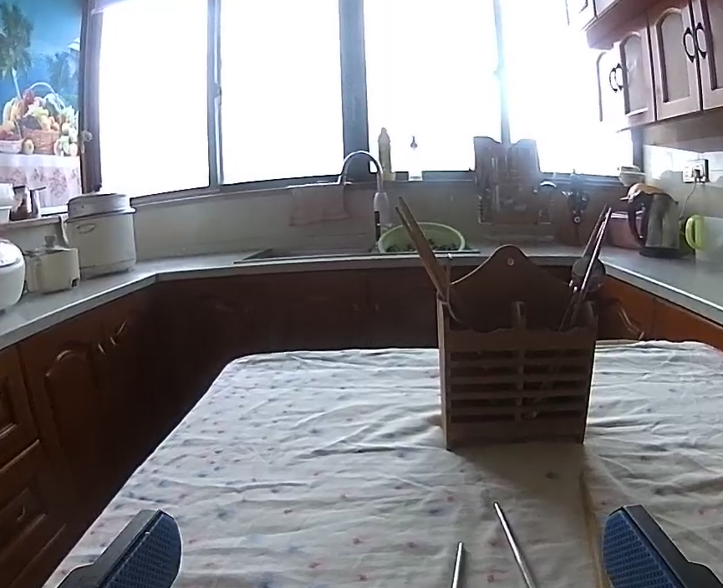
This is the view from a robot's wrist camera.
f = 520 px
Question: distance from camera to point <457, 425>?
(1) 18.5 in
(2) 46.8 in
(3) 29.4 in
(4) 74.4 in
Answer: 1

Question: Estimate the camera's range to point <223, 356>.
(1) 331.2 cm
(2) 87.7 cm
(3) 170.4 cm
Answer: 3

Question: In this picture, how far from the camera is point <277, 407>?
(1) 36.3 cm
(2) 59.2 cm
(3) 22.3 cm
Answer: 2

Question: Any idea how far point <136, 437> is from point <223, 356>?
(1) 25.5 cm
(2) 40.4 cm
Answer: 2

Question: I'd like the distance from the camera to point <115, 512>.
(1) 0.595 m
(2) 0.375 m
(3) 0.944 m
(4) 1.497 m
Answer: 2

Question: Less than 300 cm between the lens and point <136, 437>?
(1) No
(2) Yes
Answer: 2

